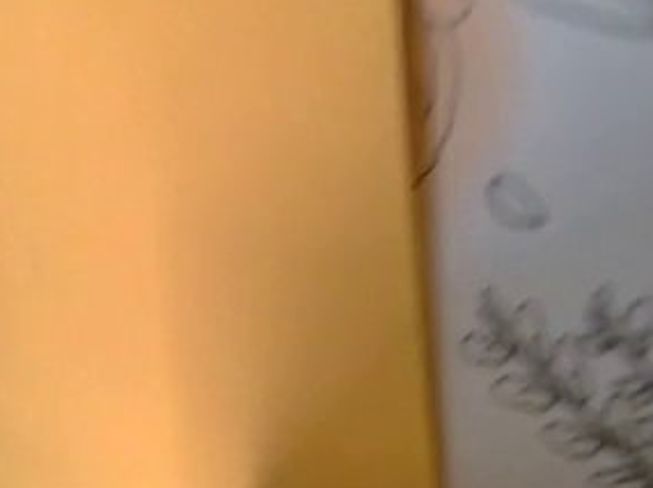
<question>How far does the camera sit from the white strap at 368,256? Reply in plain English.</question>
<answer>I can't spot any white strap.</answer>
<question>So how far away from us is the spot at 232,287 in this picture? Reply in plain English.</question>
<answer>Approximately 3.3 inches.</answer>
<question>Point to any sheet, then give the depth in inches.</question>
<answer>168,143, 3.3 inches</answer>
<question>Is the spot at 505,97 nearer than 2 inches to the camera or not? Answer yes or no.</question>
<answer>no</answer>
